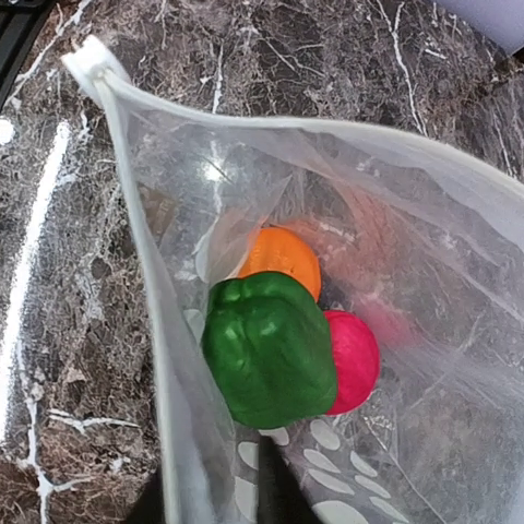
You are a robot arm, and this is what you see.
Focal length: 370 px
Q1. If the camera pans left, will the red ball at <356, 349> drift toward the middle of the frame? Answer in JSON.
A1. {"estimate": "no"}

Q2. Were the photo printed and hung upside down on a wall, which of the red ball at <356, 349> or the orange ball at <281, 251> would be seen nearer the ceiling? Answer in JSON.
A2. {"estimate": "the red ball"}

